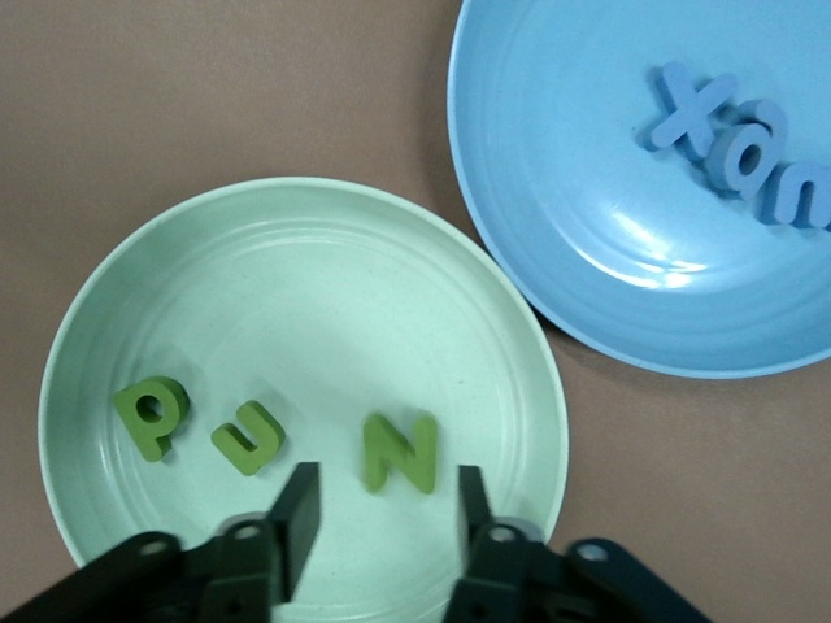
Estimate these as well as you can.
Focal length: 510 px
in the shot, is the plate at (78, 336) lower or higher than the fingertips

higher

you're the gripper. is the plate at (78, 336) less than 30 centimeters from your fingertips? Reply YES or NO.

YES

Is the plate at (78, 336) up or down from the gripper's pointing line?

up

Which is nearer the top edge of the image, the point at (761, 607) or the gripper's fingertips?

the gripper's fingertips

